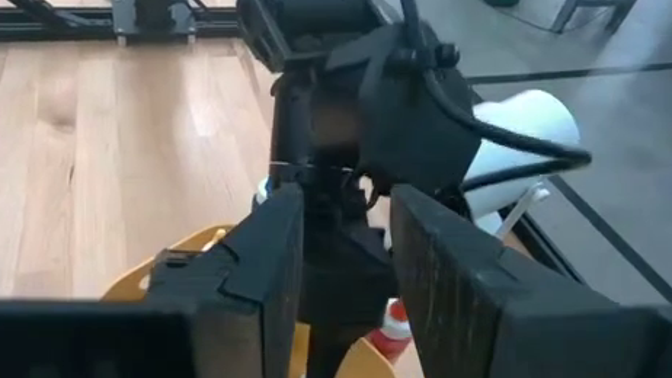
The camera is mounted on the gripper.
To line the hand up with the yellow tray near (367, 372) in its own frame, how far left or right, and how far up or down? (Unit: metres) right 0.032 metres, down 0.217 metres
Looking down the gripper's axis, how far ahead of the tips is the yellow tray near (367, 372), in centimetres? 15.4 centimetres
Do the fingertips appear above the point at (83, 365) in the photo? yes
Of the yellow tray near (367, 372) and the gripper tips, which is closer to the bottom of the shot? the yellow tray near (367, 372)
